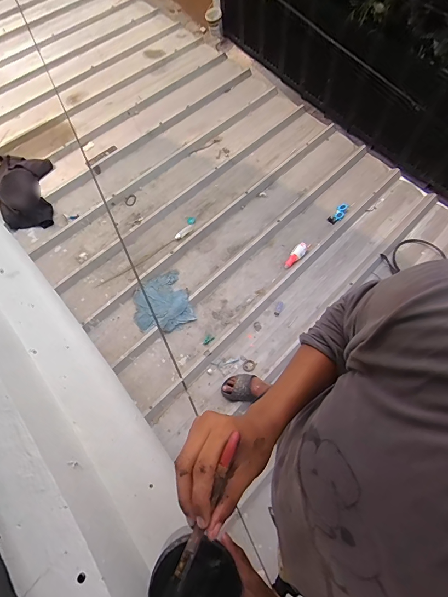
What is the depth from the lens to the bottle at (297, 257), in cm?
175.1
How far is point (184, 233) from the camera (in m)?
1.779
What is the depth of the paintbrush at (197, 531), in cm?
29.5
